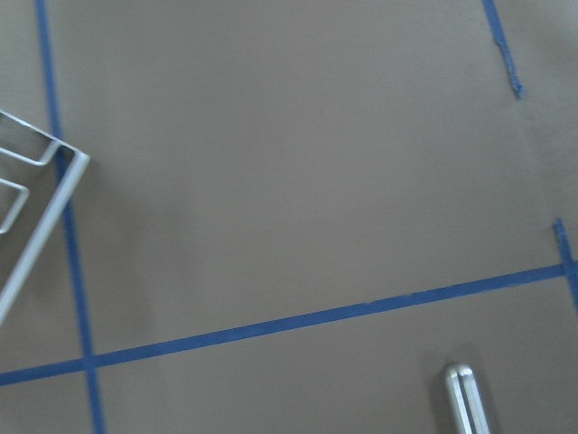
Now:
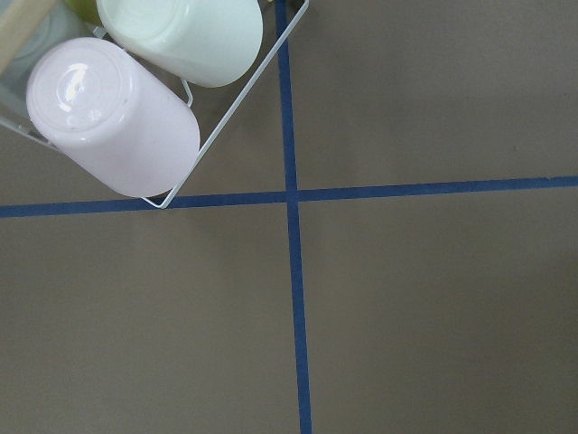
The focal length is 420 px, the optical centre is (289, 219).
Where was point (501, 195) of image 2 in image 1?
[317, 329]
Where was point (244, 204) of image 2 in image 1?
[40, 379]
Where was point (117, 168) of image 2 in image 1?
out of view
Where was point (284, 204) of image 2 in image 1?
[82, 373]
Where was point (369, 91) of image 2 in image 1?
[161, 237]
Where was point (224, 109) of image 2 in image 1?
[13, 281]
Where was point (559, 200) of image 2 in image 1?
[385, 324]
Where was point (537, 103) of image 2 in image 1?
[346, 219]
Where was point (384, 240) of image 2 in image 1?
[192, 399]
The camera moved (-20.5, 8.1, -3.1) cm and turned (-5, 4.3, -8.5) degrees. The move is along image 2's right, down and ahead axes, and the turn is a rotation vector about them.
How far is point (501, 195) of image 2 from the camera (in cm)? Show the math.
Match in image 1: (317, 329)
Lens distortion: small
Corrected for the turn = (317, 329) rotated by (5, -4.3, 8.5) degrees = (272, 291)
Parallax in x = 272 − 501 = -229 px
Pixels from centre = 272 − 289 = -17 px
Depth = (focal length × move right − pixels from centre × move ahead) / parallax = (420 × (-20.5) − (-17) × (-3.1)) / (-229) = (-8610 − 52.7) / (-229) = -8662.7 / (-229) = 37.8 cm
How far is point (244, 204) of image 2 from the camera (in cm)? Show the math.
Match in image 1: (40, 379)
Lens distortion: small
Corrected for the turn = (40, 379) rotated by (5, -4.3, 8.5) degrees = (-17, 304)
Parallax in x = -17 − 244 = -261 px
Pixels from centre = -17 − 289 = -306 px
Depth = (focal length × move right − pixels from centre × move ahead) / parallax = (420 × (-20.5) − (-306) × (-3.1)) / (-261) = (-8610 − 948.6) / (-261) = -9558.6 / (-261) = 36.6 cm
